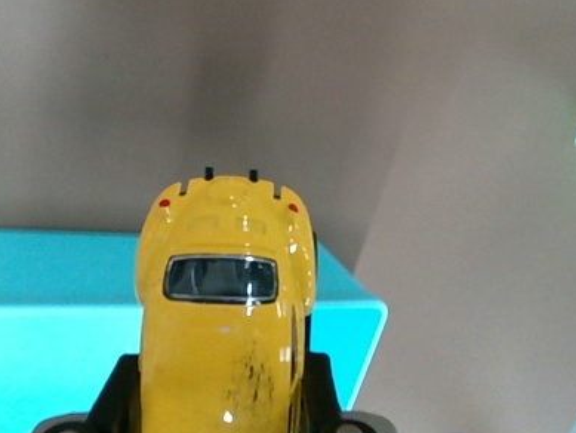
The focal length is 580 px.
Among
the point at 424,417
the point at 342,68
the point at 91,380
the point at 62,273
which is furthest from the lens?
the point at 424,417

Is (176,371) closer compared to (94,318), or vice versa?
(176,371)

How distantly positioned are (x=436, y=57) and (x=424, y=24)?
31mm

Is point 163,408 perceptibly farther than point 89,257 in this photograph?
No

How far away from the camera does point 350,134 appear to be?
46.5 centimetres

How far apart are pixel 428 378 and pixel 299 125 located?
36.6cm

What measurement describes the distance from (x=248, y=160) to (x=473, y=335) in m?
0.36

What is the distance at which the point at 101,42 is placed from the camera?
35.7cm

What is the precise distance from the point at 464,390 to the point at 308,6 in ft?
1.66

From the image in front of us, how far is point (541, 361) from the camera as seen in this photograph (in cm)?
73.6

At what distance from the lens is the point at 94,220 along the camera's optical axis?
0.42m

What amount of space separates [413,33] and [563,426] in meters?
0.66

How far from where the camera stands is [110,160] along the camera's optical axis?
0.40m

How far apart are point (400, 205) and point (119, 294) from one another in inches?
10.69

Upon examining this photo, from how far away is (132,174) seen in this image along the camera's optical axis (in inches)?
16.20

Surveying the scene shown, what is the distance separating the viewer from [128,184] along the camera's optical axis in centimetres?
41.4

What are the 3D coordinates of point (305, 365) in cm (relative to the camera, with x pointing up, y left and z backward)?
(-3.8, -0.4, -15.4)

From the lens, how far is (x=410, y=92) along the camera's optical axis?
1.535ft

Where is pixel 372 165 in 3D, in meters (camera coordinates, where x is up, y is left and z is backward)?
(0.044, -0.071, -0.490)

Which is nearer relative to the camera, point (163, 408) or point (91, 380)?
point (163, 408)

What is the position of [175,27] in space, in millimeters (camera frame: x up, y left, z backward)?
(126, 75, -371)

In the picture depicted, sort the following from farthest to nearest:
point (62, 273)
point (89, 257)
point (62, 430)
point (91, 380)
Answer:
point (91, 380)
point (89, 257)
point (62, 273)
point (62, 430)

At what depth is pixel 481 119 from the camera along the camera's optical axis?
1.673 ft
